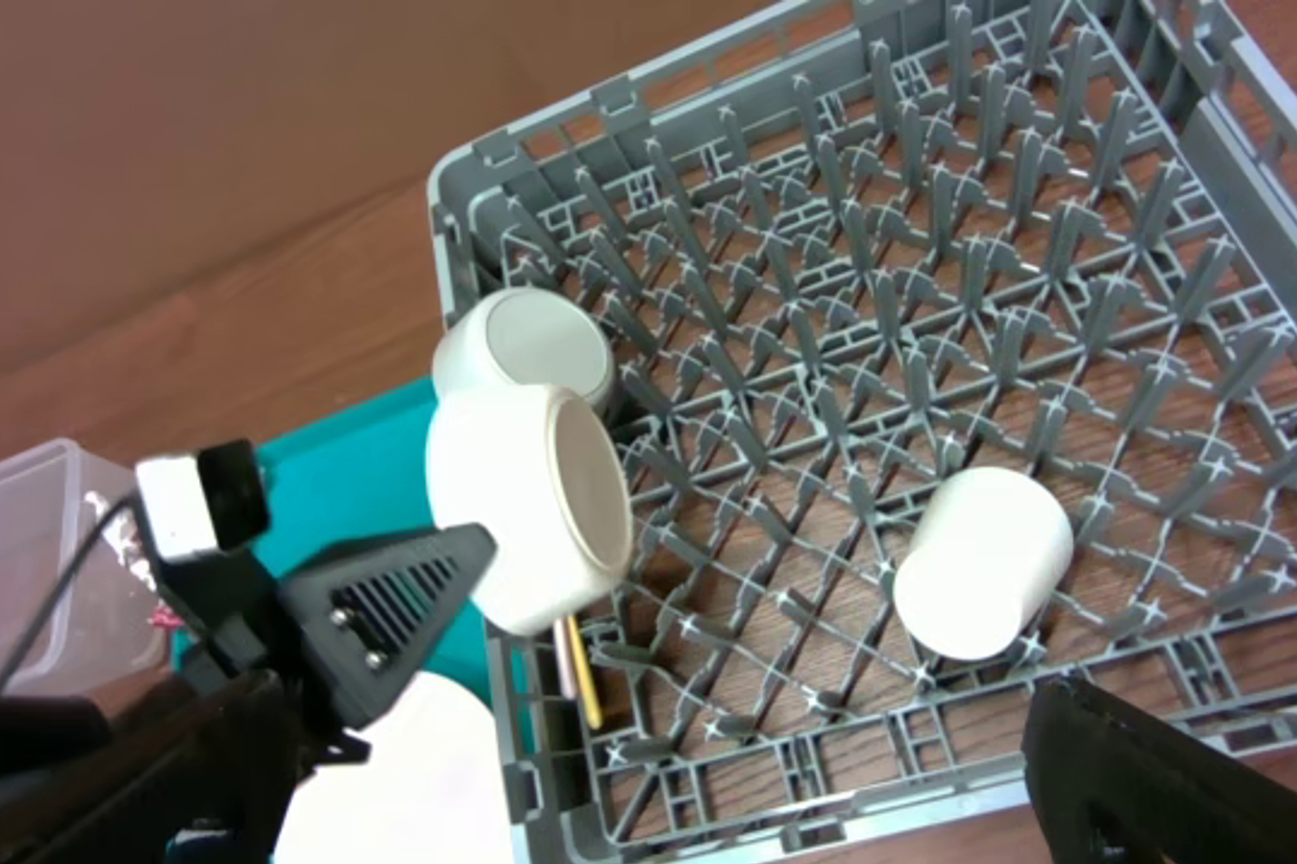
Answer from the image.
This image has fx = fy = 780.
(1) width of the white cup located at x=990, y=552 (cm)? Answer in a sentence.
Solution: I'd say 6.4 centimetres.
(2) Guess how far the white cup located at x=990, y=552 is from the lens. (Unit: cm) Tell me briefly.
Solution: 34.7 centimetres from the camera.
